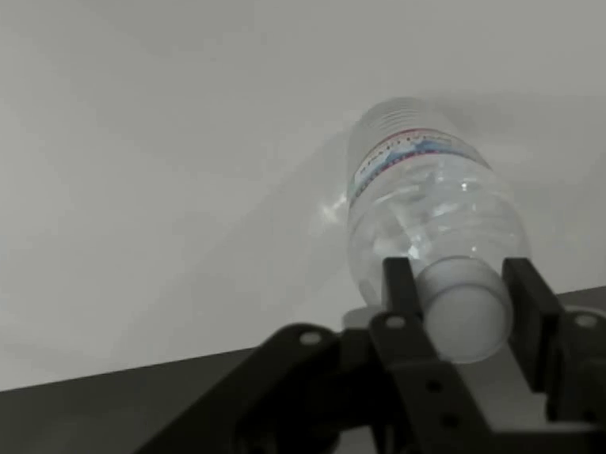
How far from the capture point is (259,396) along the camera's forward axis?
0.102 m

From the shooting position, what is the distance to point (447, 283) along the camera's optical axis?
0.159 m

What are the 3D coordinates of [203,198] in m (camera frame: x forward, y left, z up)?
(0.386, 0.064, 0.018)

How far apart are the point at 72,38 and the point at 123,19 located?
0.109 feet

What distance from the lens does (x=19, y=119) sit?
376 mm

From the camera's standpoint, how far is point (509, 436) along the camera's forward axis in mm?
90

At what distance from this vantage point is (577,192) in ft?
1.185

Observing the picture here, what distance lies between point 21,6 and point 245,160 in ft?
0.500

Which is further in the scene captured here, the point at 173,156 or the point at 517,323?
the point at 173,156

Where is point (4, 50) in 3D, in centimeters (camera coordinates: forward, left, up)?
(36.0, 17.5, 10.4)

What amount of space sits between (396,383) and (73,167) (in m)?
0.336

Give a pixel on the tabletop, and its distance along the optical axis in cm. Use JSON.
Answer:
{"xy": [120, 141], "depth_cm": 37.6}

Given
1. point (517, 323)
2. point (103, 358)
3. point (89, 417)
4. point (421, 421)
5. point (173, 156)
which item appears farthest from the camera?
point (89, 417)

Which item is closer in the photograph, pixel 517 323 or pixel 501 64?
pixel 517 323

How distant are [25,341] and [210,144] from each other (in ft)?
0.678

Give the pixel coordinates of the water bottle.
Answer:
(432, 197)

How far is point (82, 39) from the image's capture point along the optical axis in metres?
0.354

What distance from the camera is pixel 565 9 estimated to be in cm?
32.1

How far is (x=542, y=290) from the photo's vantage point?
0.462 ft
